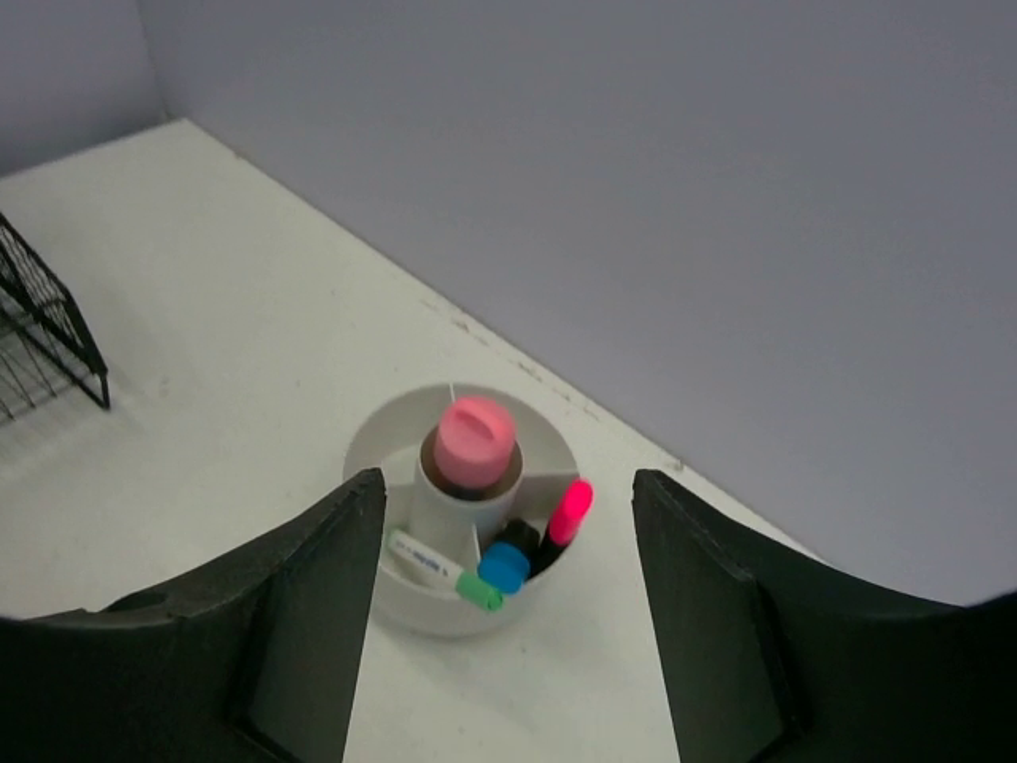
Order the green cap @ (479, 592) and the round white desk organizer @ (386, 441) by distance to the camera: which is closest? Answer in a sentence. Weighing the green cap @ (479, 592) against the round white desk organizer @ (386, 441) for camera distance, the nearer is the green cap.
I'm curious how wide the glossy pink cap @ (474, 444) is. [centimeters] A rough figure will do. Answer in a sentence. In reality, the glossy pink cap @ (474, 444) is 4 cm wide.
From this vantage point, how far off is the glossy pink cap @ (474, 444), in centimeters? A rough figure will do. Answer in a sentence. Along the camera's viewing axis, the glossy pink cap @ (474, 444) is 32 cm out.
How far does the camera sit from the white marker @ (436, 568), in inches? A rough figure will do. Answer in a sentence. The white marker @ (436, 568) is at a depth of 14 in.
